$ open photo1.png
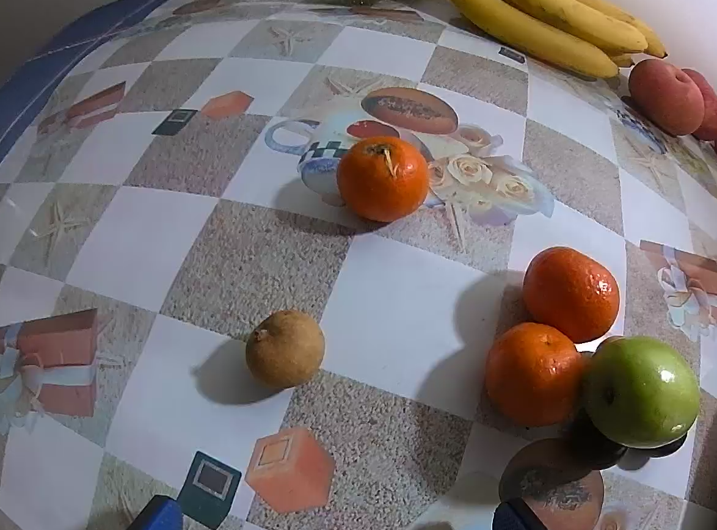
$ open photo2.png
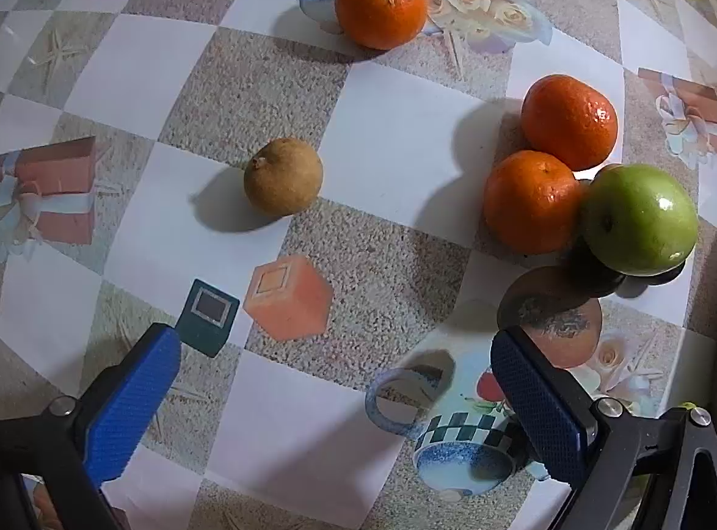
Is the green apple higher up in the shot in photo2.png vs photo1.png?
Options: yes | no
yes
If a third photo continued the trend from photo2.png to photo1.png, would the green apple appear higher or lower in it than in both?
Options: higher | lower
lower
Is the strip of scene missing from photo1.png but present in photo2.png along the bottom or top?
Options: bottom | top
bottom
